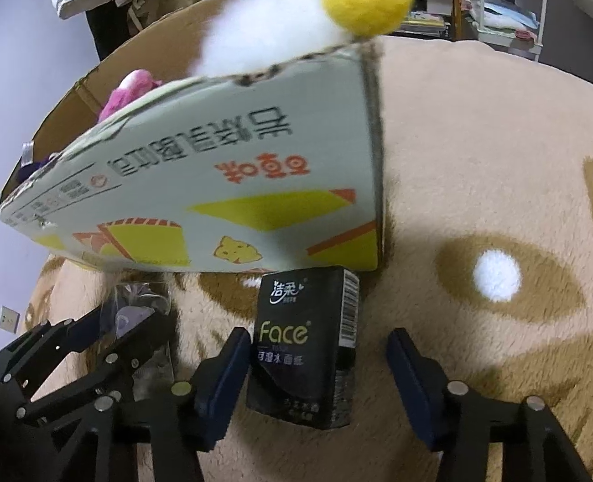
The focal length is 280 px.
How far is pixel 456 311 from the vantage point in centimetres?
11.3

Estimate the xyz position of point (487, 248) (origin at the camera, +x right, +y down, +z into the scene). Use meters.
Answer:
(0.098, 0.003, 0.120)

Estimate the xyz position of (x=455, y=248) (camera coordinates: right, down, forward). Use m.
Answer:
(0.081, 0.003, 0.127)

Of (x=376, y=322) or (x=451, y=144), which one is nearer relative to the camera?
(x=376, y=322)

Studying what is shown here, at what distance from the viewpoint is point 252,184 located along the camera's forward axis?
80mm

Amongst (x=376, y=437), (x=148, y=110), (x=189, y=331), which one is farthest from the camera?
(x=189, y=331)

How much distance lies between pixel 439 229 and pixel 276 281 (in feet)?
0.287

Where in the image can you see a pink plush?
[127, 91]

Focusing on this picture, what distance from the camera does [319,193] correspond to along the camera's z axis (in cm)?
8.2

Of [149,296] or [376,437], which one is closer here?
[376,437]

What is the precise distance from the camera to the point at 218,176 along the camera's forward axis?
0.077m

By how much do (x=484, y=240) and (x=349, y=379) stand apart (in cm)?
9.8

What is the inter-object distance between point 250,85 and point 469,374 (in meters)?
0.133

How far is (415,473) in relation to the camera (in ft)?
0.273

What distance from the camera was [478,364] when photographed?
9.8cm

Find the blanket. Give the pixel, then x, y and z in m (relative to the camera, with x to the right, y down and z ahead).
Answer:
(526, 186), at (0.139, -0.036, 0.127)

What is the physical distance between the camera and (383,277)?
5.19 inches

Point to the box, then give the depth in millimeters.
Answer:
(211, 196), 86 millimeters

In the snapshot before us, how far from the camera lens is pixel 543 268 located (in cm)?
10.4

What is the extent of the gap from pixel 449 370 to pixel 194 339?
0.136 metres
